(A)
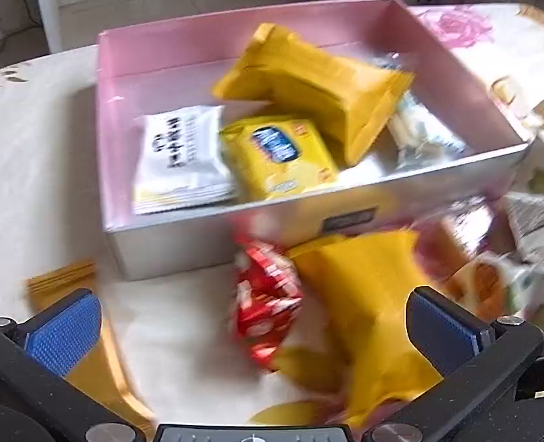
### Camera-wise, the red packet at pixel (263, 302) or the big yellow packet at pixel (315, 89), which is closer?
the red packet

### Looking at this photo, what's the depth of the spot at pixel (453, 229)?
roughly 26.3 cm

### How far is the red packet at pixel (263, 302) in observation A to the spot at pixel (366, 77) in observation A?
roughly 17.1 cm

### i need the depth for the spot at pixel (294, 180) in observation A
roughly 27.7 cm

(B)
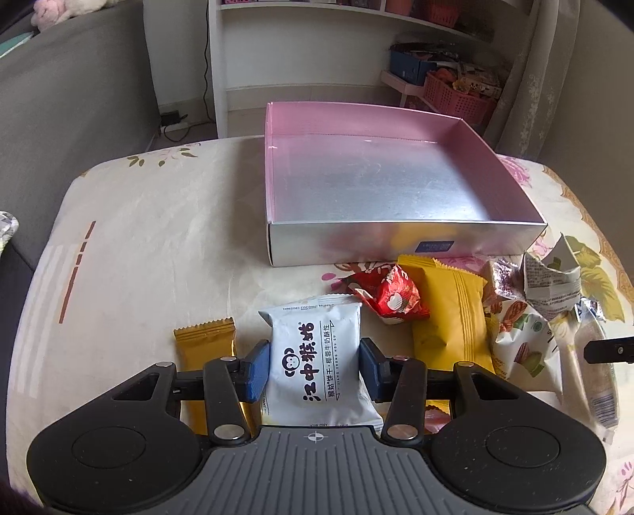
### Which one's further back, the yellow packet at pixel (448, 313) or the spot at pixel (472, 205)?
the spot at pixel (472, 205)

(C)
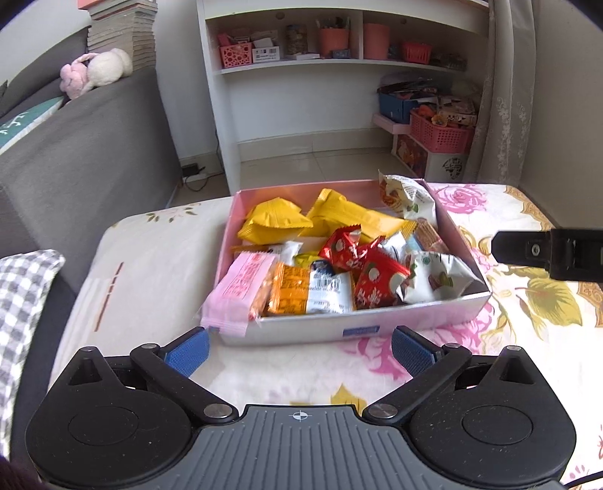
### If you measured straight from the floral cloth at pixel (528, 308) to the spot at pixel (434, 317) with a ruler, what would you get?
roughly 14.8 cm

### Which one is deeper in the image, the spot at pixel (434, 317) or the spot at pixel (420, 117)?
the spot at pixel (420, 117)

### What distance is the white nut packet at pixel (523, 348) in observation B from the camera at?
roughly 15.4 cm

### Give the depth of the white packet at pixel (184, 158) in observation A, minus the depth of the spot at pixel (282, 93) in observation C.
-71.5 cm

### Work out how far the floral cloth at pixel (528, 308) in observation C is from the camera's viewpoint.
roughly 24.8 cm

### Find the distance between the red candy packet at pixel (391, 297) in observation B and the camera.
roughly 17.6 cm

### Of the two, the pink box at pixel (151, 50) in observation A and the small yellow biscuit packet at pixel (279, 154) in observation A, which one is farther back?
the pink box

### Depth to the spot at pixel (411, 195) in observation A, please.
roughly 26.9 cm

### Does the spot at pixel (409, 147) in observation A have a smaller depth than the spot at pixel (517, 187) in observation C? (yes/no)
yes

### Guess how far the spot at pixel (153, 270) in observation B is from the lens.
roughly 20.7 cm

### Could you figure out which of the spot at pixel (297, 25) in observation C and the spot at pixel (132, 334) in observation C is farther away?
the spot at pixel (297, 25) in observation C

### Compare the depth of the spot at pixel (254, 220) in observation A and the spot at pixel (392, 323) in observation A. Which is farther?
the spot at pixel (254, 220) in observation A

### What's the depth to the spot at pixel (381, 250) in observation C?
roughly 23.3 cm

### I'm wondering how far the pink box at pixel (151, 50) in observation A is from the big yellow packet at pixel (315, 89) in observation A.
roughly 14.6 cm

